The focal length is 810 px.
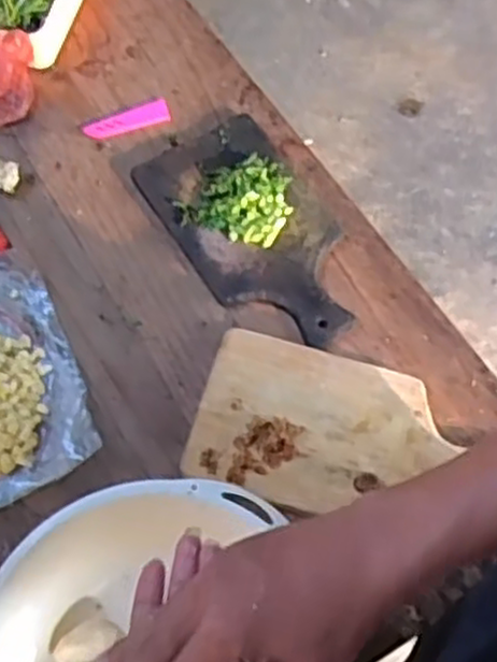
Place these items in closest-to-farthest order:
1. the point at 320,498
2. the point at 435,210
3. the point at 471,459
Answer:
1. the point at 471,459
2. the point at 320,498
3. the point at 435,210

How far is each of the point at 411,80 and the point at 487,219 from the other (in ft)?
1.352

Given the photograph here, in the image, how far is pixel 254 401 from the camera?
2.280 feet

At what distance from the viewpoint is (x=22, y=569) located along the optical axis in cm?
56.2

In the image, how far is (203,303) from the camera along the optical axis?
75.0 cm

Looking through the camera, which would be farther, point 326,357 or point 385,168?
point 385,168

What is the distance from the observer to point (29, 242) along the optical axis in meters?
0.787

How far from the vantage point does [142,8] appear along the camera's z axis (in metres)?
0.920

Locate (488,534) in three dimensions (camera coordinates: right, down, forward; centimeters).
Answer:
(11.6, 9.8, 39.9)

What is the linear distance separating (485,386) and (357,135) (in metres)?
1.195

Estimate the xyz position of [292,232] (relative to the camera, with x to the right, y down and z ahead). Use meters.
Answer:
(0.042, -0.095, 0.782)

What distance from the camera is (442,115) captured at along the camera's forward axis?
184.1 cm

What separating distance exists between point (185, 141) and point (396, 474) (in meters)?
0.392

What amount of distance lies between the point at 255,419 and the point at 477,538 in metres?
0.307

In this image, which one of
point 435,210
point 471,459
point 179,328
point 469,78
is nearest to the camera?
point 471,459

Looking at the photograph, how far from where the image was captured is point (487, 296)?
5.374ft

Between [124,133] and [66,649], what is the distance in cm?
50.6

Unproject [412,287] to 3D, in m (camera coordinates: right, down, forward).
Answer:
(0.150, -0.040, 0.755)

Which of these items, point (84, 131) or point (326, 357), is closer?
point (326, 357)

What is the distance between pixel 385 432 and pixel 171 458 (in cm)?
18.2

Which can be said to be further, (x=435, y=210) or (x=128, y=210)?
(x=435, y=210)

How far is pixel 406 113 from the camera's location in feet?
6.081

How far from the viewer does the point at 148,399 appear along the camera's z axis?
0.714 m
